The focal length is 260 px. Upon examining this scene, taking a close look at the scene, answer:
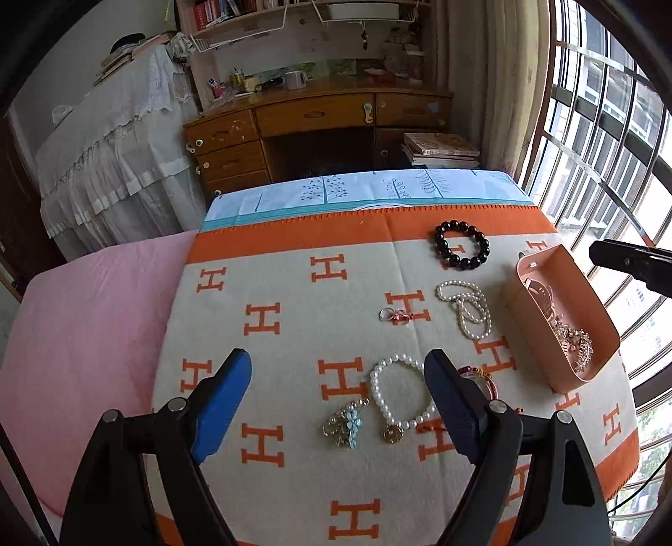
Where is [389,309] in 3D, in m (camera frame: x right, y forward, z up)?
(0.064, 0.294, -0.029)

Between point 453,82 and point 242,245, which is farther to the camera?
point 453,82

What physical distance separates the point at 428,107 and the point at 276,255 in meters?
0.97

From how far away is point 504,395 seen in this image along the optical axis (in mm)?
214

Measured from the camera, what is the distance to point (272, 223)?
412 millimetres

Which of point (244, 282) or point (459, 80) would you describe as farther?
point (459, 80)

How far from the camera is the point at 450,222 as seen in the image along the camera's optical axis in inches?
14.21

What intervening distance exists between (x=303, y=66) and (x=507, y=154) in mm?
1200

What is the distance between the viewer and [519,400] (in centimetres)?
20.6

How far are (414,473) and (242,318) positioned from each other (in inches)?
10.32

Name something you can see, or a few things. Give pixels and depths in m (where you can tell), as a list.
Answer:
- pearl necklace (465,309)
- small ring (391,313)
- blanket (294,295): 0.321 m
- black bead bracelet (462,250)
- blue flower brooch (346,424): 0.209 m
- gold comb (575,341)

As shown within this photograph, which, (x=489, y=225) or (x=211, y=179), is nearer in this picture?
(x=489, y=225)

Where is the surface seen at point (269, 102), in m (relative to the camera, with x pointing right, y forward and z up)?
(-0.265, 0.837, 0.742)

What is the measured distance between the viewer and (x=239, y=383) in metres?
0.10

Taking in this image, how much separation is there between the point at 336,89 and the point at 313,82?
0.29 m

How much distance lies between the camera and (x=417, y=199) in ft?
1.37

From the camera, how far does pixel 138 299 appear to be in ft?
1.68

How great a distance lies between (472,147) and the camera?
30.14 inches
